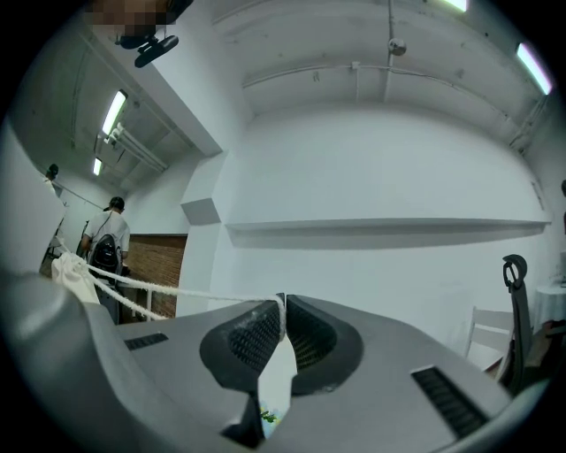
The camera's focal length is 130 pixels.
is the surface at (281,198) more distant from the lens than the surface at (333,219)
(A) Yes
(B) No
(A)

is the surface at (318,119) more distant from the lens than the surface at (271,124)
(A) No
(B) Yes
(A)

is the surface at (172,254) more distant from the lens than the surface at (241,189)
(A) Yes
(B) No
(A)

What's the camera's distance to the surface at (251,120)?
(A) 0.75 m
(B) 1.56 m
(B)

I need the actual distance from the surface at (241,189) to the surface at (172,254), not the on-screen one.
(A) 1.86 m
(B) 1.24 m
(B)

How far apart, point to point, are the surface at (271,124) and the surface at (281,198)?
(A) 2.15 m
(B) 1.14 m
(B)

